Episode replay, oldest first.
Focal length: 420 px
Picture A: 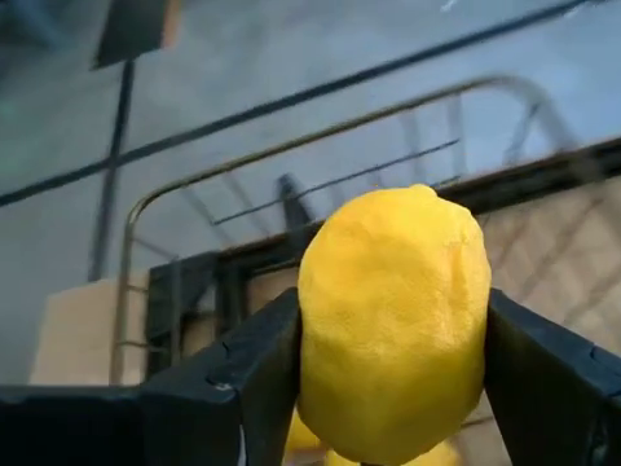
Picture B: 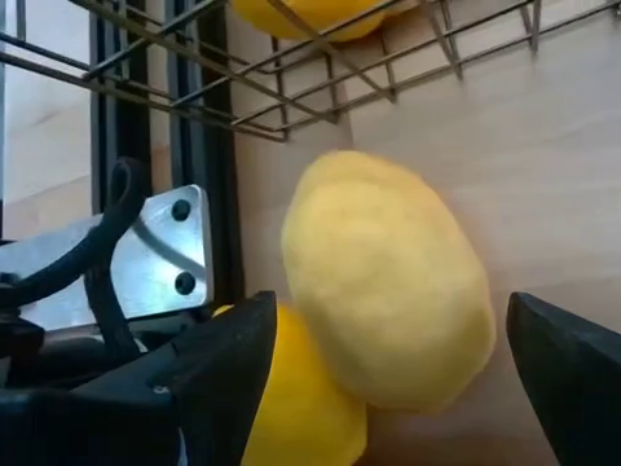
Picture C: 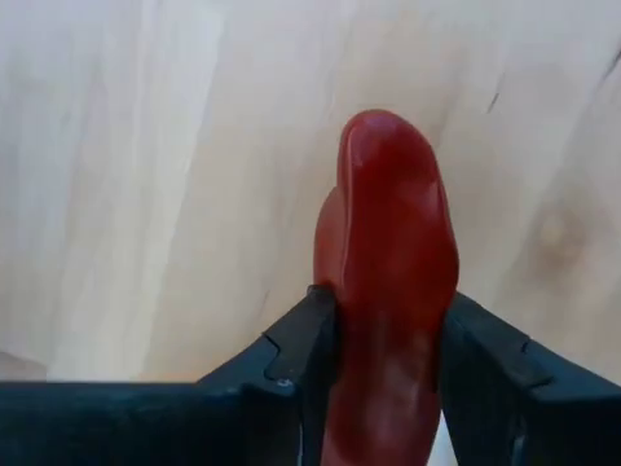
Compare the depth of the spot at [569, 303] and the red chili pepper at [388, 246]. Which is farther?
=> The spot at [569, 303].
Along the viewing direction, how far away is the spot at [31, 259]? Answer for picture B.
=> 9 inches.
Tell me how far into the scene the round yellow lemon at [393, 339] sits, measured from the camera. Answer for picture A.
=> 3 inches.
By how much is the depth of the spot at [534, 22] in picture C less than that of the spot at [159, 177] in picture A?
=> 57 inches.
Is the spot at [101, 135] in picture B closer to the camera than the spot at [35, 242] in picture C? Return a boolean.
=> False
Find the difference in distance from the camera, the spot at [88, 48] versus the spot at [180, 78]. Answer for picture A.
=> 15 inches.
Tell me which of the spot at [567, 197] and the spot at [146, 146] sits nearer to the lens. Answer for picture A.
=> The spot at [567, 197].
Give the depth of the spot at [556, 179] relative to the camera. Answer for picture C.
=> 6 inches.
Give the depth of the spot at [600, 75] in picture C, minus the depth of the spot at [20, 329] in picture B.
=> 1 inch.
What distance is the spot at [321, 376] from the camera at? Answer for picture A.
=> 3 inches.
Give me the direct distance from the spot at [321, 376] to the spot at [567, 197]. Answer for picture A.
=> 11 inches.
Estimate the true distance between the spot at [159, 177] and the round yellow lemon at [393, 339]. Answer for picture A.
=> 64 inches.
